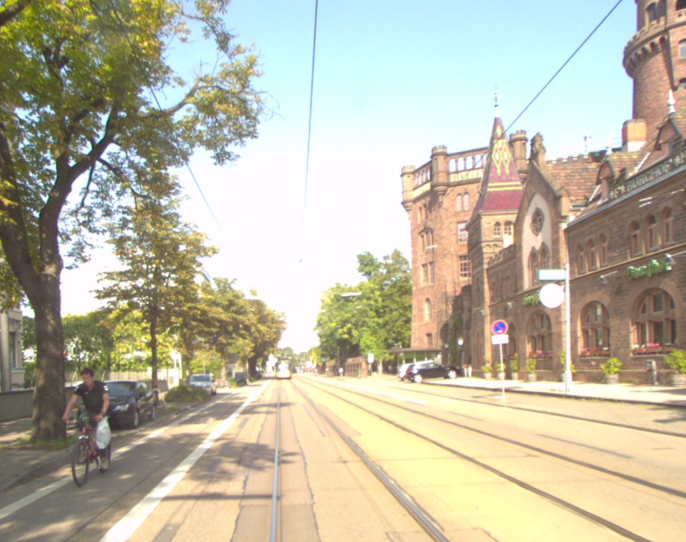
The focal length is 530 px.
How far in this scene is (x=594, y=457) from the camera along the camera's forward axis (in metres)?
9.15

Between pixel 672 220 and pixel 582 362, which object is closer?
pixel 672 220

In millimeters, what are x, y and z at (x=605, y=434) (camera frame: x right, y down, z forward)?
(6110, 3904, 12812)

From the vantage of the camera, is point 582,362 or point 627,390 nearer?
point 627,390

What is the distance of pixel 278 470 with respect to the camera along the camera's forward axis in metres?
8.43

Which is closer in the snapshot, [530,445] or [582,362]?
[530,445]

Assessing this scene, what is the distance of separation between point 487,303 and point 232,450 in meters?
31.7

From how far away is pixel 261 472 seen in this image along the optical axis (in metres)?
8.05

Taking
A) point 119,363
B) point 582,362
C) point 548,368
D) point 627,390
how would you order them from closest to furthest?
point 627,390 → point 582,362 → point 548,368 → point 119,363

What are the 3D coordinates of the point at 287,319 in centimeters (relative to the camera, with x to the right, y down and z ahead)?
(-856, 738, 7840)

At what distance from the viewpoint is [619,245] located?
25.4 m

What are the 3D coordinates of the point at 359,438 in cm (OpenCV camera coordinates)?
(34, 384, 1180)

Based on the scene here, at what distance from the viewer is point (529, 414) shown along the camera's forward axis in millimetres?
17669

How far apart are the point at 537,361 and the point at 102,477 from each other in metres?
28.2

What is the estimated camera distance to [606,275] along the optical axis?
26.1m

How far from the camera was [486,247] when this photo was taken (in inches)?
1580

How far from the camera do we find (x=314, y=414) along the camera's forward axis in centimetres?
1816

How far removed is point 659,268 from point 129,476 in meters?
21.5

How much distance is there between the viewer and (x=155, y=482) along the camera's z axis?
743 centimetres

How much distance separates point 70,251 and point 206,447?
7.00 m

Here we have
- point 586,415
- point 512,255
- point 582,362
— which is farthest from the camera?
point 512,255

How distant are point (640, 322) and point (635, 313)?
1.68 ft

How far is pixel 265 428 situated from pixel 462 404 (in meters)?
10.8
